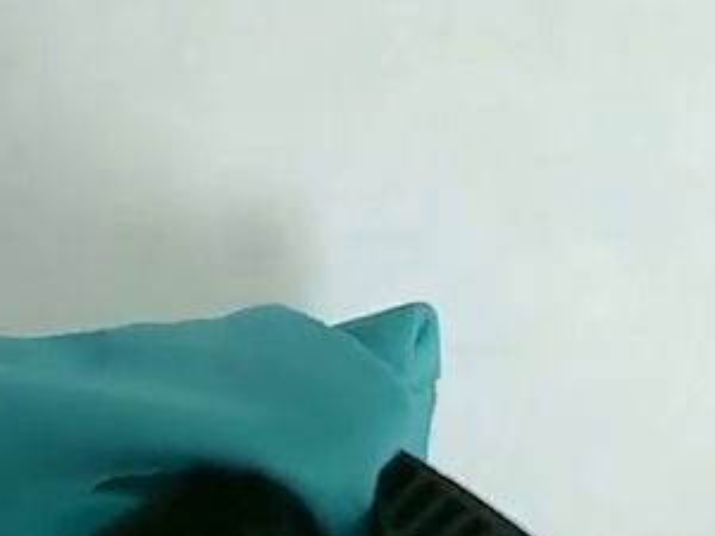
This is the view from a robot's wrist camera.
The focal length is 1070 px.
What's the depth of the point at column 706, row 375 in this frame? ~0.199 metres
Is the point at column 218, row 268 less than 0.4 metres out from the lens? Yes
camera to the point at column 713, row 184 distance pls ~0.208 metres
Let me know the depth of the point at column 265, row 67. ~0.206 metres
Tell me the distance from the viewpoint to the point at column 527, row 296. ~0.199 metres
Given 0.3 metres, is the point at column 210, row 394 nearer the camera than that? Yes
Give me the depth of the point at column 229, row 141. ~0.202 metres
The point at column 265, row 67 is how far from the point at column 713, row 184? ~0.089 metres
